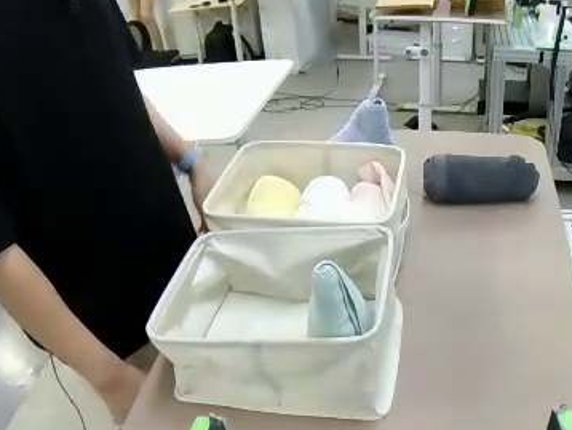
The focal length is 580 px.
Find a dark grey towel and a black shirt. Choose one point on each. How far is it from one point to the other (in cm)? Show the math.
Dark grey towel: pixel (456, 178), depth ≈ 100.4 cm
Black shirt: pixel (18, 114), depth ≈ 59.6 cm
Gap in the image plane ≈ 58.0 cm
Depth gap = 100.4 − 59.6 = 40.8 cm
Distance = √(gap in the image plane² + depth gap²) = √(58.0² + 40.8²) = 70.9 cm
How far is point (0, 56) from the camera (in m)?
0.548
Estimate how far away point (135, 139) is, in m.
0.794
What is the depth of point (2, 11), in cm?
53.5
